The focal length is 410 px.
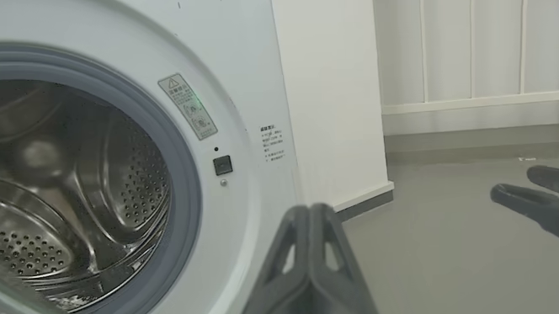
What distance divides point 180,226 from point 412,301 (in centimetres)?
63.6

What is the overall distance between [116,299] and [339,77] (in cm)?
93.4

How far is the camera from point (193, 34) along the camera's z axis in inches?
18.49

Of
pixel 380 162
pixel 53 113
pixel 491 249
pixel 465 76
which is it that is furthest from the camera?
pixel 465 76

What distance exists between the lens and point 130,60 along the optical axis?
464 millimetres

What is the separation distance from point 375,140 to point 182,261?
971 millimetres

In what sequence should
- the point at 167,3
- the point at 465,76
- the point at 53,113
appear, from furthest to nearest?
the point at 465,76 → the point at 53,113 → the point at 167,3

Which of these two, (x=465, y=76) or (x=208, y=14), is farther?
(x=465, y=76)

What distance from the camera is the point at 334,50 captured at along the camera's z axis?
123.0 centimetres

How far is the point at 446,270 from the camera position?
99.7cm

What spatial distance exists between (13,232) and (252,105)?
1.795 ft

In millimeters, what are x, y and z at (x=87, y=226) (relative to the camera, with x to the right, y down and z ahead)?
(-371, 136, 836)

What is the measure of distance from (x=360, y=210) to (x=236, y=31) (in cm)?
103.3

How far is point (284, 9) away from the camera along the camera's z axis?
112.8 cm

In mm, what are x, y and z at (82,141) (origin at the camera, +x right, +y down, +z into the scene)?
(-364, -26, 810)

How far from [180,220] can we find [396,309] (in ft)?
1.985

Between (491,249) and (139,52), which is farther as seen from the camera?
(491,249)

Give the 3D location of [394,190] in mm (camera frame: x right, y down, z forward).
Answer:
(437, 130, 1539)

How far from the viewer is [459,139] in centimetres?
177.2

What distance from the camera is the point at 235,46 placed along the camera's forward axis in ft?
1.612

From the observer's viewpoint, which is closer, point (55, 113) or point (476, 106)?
point (55, 113)

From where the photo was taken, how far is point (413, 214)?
133.5 cm

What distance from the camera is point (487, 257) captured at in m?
1.021
